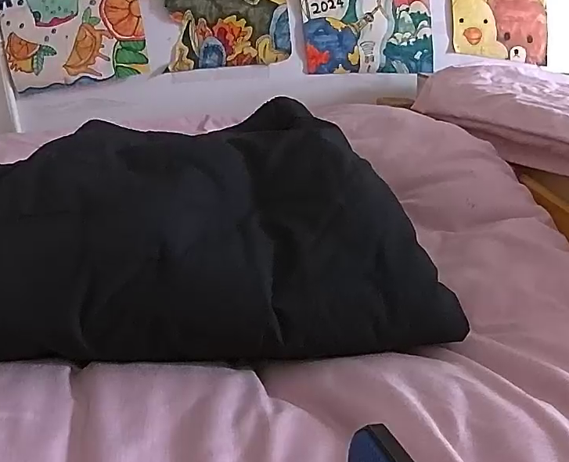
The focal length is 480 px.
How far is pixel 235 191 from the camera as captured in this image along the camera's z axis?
343 mm

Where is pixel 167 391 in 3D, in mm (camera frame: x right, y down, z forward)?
(-61, 86, 243)

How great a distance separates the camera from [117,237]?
273mm

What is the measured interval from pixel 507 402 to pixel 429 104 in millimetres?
596

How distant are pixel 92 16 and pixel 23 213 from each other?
24.98 inches

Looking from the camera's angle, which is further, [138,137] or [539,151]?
[539,151]

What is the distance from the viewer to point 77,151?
356mm

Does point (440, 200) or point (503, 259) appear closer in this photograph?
point (503, 259)

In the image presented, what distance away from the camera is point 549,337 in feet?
0.952

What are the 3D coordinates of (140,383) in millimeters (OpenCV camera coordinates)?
(-78, 85, 248)

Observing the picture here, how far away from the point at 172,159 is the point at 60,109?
0.601m

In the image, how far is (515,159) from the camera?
0.554 meters

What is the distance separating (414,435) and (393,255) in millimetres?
115

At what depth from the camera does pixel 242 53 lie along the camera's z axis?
0.844 m

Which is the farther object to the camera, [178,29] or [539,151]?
[178,29]

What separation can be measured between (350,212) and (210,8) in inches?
25.32

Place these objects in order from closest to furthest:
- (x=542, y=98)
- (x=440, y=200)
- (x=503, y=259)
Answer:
(x=503, y=259) → (x=440, y=200) → (x=542, y=98)

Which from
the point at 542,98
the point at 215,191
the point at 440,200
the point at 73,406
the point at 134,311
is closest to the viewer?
the point at 73,406

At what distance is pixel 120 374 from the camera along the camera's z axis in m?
0.255

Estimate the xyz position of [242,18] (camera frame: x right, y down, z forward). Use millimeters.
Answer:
(-56, -388, 817)

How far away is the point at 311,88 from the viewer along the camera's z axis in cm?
88.8

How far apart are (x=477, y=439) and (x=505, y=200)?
32.3cm

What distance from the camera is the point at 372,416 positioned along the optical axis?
0.222 metres
